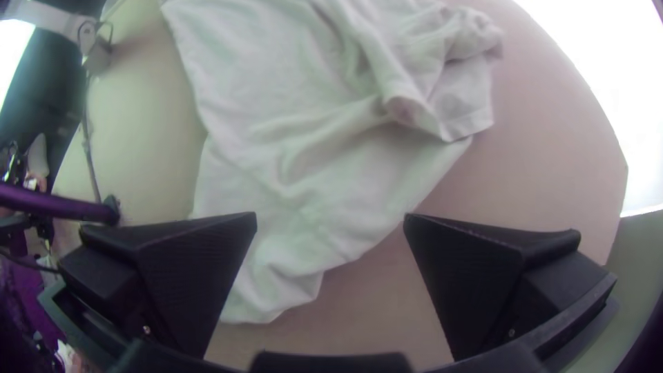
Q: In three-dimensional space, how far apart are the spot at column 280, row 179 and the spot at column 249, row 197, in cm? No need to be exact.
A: around 3 centimetres
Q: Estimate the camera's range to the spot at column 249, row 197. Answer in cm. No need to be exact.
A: around 21 centimetres
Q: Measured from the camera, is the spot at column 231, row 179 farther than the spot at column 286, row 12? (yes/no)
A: no
